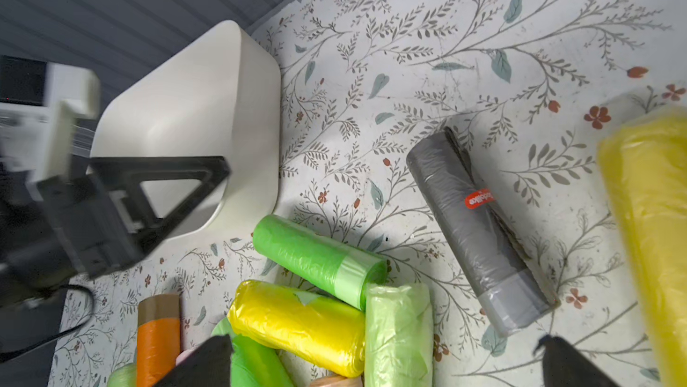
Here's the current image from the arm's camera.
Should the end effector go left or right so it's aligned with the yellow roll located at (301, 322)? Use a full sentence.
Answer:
The yellow roll located at (301, 322) lies to the gripper's left.
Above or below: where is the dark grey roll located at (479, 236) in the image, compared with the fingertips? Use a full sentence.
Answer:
The dark grey roll located at (479, 236) appears above the fingertips in the image.
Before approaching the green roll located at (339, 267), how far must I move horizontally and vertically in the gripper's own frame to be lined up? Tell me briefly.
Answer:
Move the gripper 1.8 inches left and 4.0 inches down.
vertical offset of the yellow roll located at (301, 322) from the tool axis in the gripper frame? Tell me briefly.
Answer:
It's 5.4 inches down in the gripper's frame.
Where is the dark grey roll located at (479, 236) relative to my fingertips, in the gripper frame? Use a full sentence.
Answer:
Move the gripper 2.4 inches right, 1.8 inches down and 4.6 inches forward.
